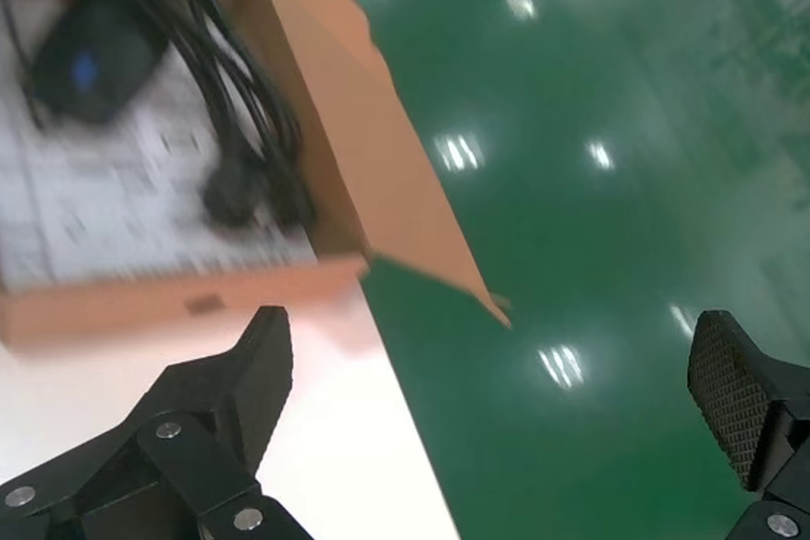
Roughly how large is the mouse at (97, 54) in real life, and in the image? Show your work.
True size ≈ 8.0 cm
Edge pixels: (50, 110), (139, 5)
Size in the image = sqrt((139 - 50)^2 + (110 - 5)^2) = 138 px
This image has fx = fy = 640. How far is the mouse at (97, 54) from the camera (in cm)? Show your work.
Depth = focal length * true size / size in the image = 640 * 8.0 / 138 = 37.1 cm
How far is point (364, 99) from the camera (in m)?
0.477
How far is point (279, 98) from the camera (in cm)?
40.1
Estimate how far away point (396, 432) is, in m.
0.371
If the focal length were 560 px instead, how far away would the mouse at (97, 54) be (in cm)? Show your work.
Depth = focal length * true size / size in the image = 560 * 8.0 / 138 = 32.5 cm
